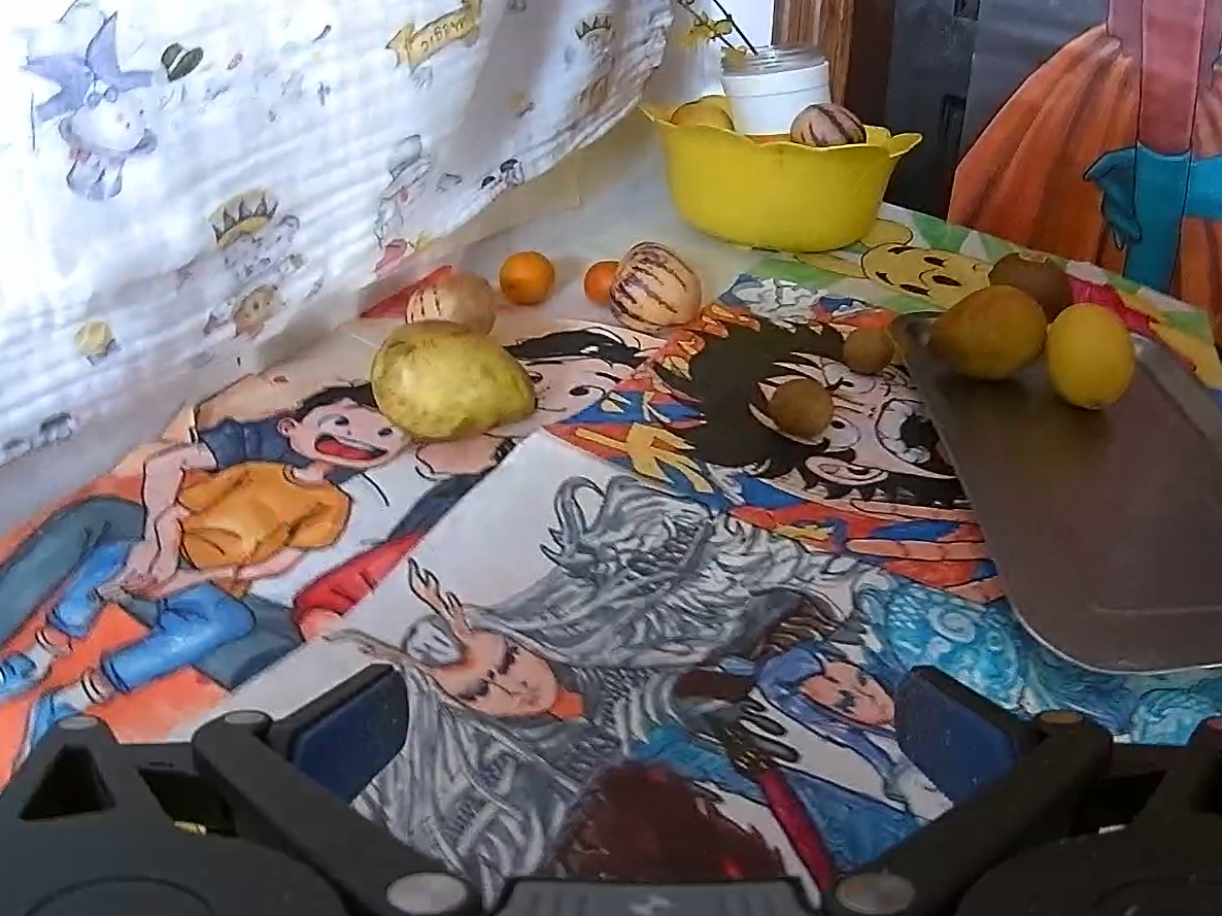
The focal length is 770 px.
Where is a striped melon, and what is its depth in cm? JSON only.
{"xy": [656, 273], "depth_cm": 40.7}
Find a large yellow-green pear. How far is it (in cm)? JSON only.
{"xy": [453, 379], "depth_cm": 30.4}
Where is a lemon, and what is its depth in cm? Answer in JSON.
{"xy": [1091, 351], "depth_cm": 36.2}
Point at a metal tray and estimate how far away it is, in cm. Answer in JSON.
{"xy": [1160, 513], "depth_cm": 31.3}
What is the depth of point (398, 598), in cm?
24.7
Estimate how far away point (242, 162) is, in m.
0.254
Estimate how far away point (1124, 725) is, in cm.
21.1
